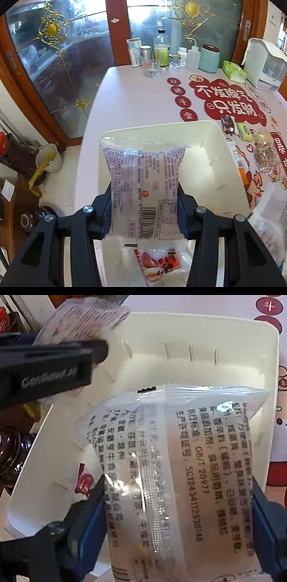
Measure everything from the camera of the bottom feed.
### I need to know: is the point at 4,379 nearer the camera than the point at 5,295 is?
Yes

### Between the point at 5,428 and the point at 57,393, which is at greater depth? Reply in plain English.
Of the point at 5,428 and the point at 57,393, the more distant from the viewpoint is the point at 5,428.

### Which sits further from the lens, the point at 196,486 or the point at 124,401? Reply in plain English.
Of the point at 124,401 and the point at 196,486, the more distant from the viewpoint is the point at 124,401.

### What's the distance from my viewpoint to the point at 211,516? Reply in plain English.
The estimated depth of the point at 211,516 from the camera is 3.8 inches.

